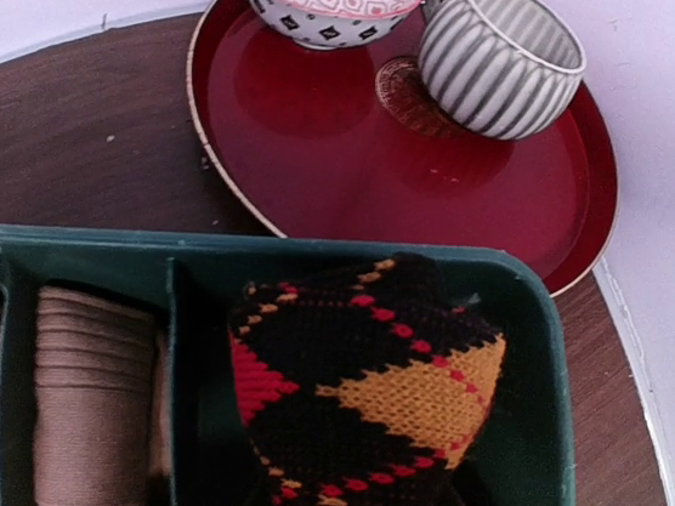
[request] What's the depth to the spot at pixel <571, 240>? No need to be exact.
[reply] 9 in
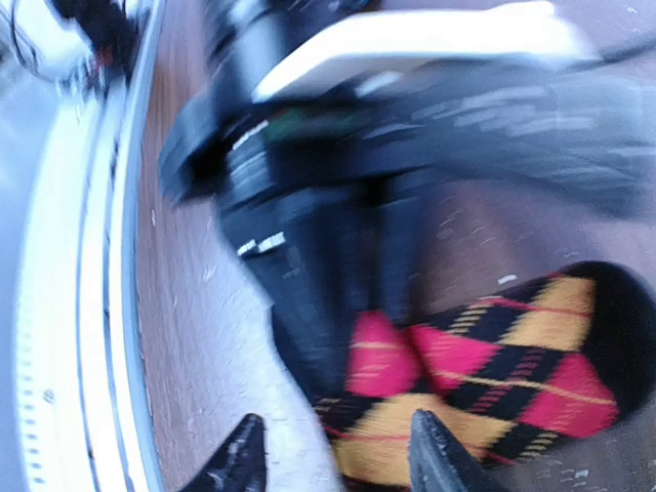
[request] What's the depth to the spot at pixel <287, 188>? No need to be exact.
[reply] 3 in
